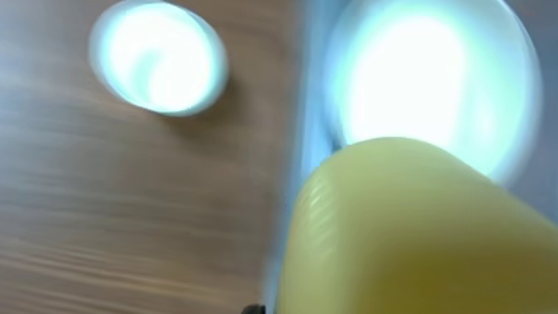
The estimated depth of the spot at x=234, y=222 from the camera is 39.7 cm.
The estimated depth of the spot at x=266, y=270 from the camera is 40.3 cm.
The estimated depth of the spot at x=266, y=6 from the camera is 40.9 cm.
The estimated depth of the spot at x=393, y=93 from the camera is 39.6 cm.
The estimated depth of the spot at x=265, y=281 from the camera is 40.3 cm.
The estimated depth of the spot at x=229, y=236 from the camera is 39.6 cm.
